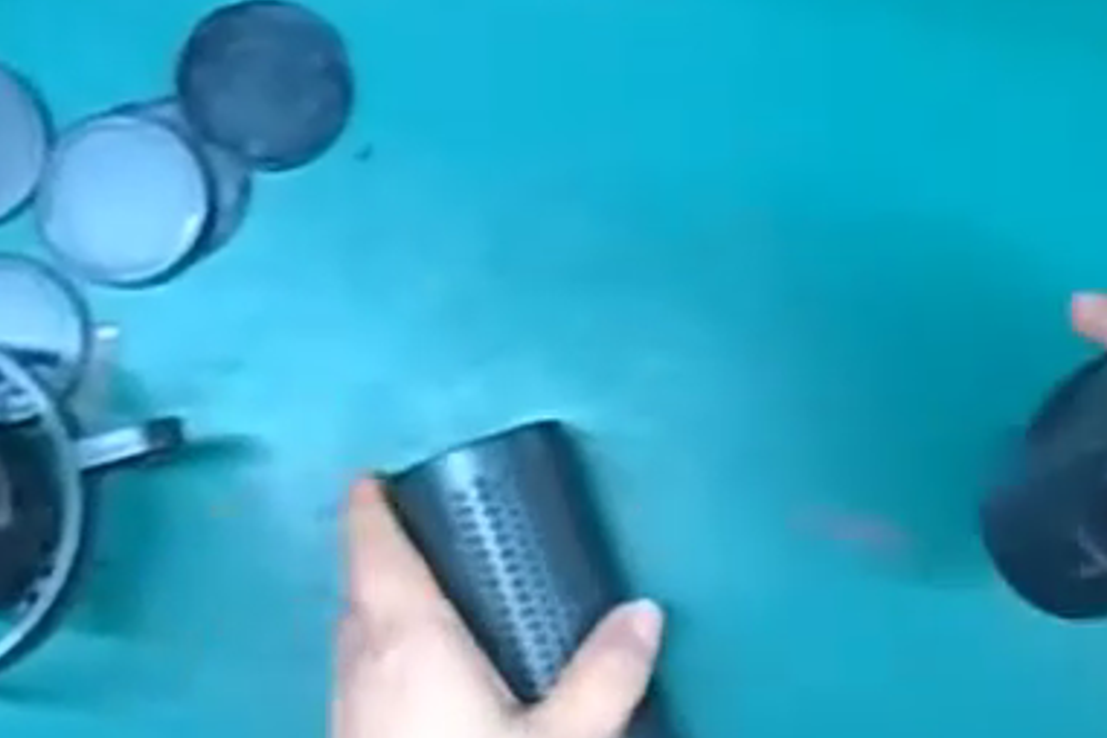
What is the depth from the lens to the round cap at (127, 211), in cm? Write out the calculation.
Opposite edges: (37, 201), (217, 200)
Real size across the line of sight ~ 5.4 cm
Size in pixels = sqrt((217 - 37)**2 + (201 - 200)**2) = 180 px
Focal length ~ 1850 px
Distance = focal length * real size / size in pixels = 1850 * 5.4 / 180 = 55.5 cm
